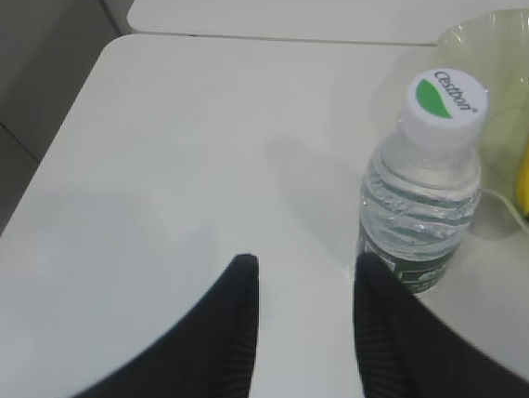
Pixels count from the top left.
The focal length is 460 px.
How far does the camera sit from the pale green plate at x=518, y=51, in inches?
~15.6 inches
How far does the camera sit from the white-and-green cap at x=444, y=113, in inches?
~6.7 inches
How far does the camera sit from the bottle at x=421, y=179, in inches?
~8.0 inches
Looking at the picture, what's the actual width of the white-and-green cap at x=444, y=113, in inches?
~1.1 inches
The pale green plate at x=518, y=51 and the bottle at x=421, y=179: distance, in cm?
~25.7 centimetres
